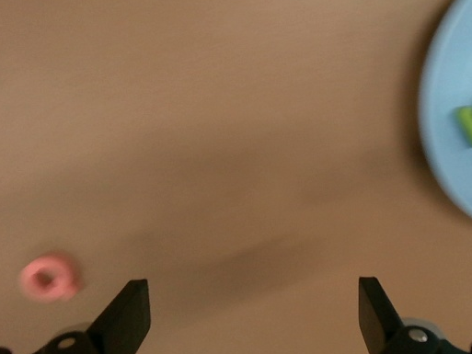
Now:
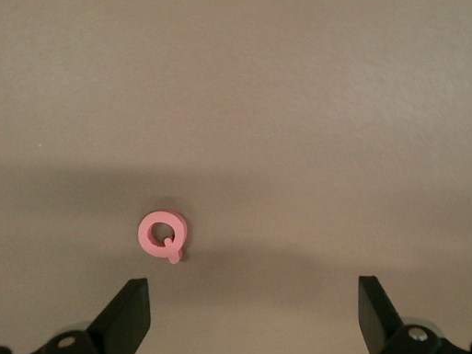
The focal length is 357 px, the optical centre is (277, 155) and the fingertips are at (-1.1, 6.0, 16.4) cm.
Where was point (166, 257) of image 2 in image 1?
[56, 299]
